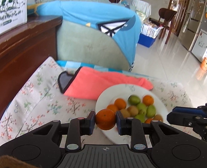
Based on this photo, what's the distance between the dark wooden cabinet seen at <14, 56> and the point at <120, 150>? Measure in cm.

~29.2 centimetres

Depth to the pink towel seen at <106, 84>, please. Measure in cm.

33.4 centimetres, roughly.

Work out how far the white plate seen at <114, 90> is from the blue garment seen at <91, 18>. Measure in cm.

Somewhere around 25.6 centimetres.

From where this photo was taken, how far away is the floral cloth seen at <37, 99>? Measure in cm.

I'd estimate 27.4 centimetres.

